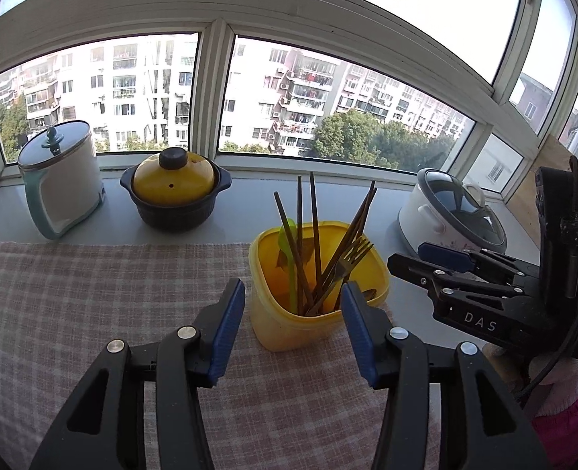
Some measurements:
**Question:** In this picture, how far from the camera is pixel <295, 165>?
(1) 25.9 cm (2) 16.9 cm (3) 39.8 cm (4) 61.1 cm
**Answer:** (4) 61.1 cm

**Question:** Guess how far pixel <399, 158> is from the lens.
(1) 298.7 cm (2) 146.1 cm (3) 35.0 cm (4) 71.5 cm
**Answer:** (4) 71.5 cm

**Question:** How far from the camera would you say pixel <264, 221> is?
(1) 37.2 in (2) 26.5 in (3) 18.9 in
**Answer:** (3) 18.9 in

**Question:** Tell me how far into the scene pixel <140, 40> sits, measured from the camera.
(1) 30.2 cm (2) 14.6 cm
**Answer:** (1) 30.2 cm

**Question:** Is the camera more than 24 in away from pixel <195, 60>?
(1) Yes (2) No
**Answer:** (2) No

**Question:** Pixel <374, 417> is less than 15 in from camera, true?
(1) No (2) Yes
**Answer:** (2) Yes

